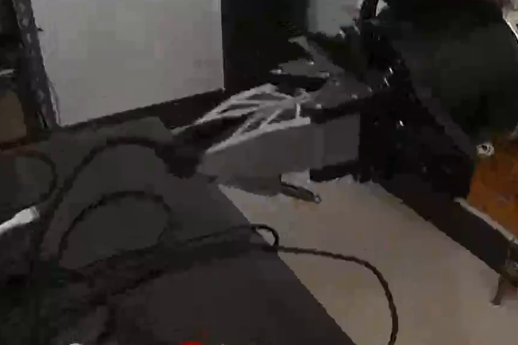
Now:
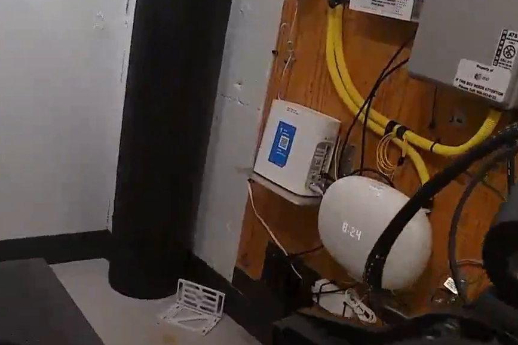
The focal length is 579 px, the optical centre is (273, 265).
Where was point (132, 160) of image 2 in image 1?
[234, 14]
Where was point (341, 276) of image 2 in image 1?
hidden
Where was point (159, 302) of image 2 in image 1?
hidden
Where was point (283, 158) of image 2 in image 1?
out of view
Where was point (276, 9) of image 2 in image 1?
out of view
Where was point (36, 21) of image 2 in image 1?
out of view
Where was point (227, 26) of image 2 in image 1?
out of view
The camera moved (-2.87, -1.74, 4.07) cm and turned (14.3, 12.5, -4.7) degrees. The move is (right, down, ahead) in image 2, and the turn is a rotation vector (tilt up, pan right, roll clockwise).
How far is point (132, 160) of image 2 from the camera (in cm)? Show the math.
Same point in image 1: (234, 14)
Lens distortion: small
Corrected for the turn = (234, 14) rotated by (-14.3, -12.5, 4.7) degrees = (125, 159)
Shift in x = 125 - 132 = -7 px, too small to triangulate
Depth by eye: about 169.3 cm
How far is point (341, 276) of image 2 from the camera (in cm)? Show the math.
Same point in image 1: hidden, so can't triangulate
Depth by eye: about 144.0 cm
